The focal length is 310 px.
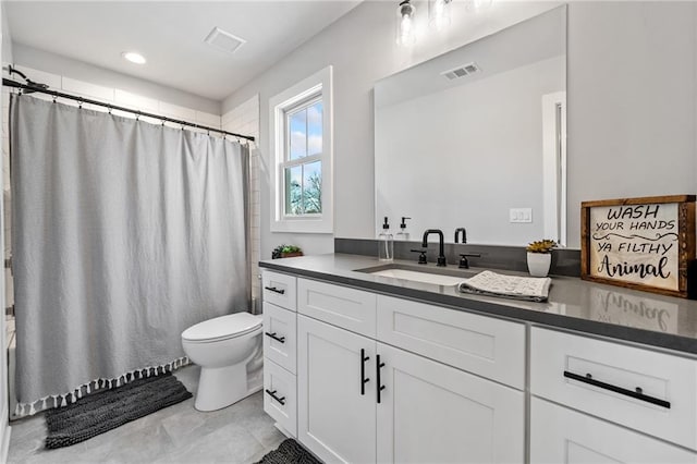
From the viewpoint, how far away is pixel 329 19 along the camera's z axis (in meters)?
2.01

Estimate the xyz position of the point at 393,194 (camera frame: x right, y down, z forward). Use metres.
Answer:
(0.26, -0.21, 1.73)

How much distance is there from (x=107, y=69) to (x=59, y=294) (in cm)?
186

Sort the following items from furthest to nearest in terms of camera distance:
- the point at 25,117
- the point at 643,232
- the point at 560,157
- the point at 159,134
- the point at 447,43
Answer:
the point at 159,134 → the point at 25,117 → the point at 447,43 → the point at 560,157 → the point at 643,232

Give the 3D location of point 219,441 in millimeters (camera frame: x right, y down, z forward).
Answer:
(-669, 1086, 1586)

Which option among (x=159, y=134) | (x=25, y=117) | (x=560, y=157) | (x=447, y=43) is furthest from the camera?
(x=159, y=134)

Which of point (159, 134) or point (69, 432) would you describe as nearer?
point (69, 432)

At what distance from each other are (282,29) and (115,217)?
1.73 metres

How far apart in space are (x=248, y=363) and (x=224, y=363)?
1.01 ft

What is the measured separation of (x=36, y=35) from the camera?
2.09m

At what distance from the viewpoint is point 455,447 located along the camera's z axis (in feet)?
2.96

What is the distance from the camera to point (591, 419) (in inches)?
26.5

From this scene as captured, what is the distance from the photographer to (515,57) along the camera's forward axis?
1.28 metres

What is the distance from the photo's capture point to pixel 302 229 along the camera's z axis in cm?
232

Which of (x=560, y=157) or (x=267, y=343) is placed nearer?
(x=560, y=157)

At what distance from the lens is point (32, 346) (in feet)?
5.89

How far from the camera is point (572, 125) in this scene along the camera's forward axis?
1.17 meters

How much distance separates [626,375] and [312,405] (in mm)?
1147

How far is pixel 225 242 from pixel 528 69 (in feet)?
7.99

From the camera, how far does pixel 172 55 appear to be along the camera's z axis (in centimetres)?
237

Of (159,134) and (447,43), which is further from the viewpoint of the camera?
(159,134)

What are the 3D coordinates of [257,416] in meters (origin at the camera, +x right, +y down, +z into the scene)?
(-0.53, 1.08, 1.79)

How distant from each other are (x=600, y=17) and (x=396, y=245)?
123 centimetres
